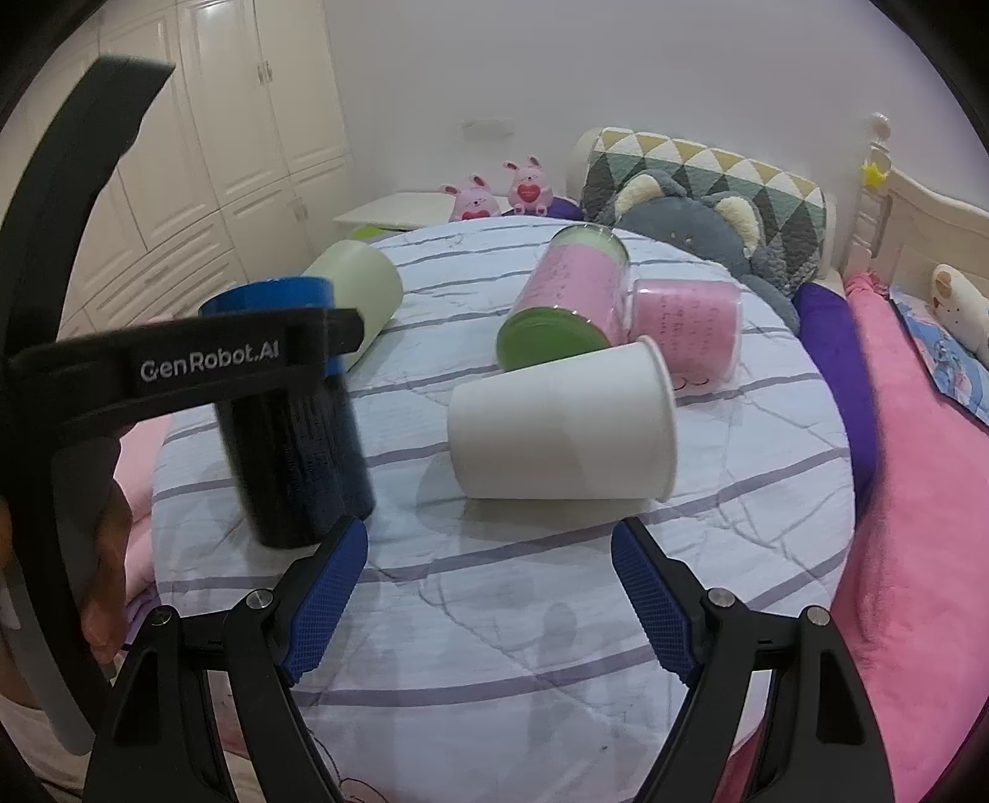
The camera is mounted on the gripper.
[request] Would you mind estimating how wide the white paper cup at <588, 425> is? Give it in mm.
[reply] Somewhere near 56 millimeters.
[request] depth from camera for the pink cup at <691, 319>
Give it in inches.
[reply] I'd say 7.5 inches.
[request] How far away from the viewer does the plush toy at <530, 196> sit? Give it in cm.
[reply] Looks like 81.2 centimeters.
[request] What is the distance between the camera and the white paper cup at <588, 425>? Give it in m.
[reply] I'd say 0.133 meters.
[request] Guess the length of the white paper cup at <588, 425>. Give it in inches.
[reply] It's 3.4 inches long.
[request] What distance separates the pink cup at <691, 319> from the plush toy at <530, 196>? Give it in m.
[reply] I get 0.793 meters.
